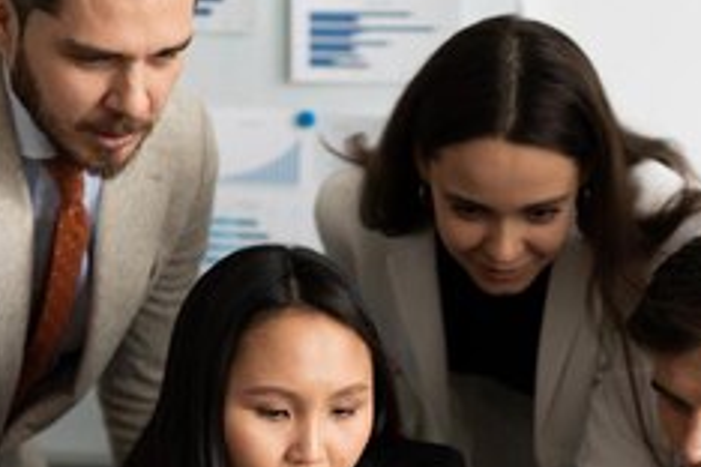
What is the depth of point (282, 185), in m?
3.02
